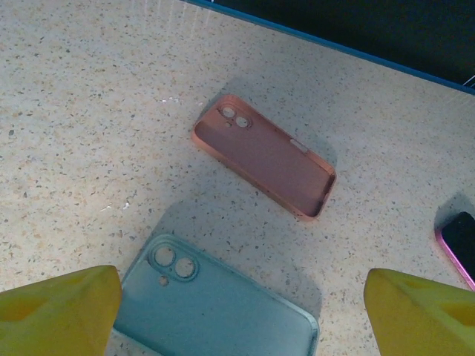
Without any mirroring error, which side of the gripper does the pink-edged phone show up on in the camera image, right or left?
right
To tow the pink-edged phone toward the nearer side edge of the picture, do you pull it right?
yes
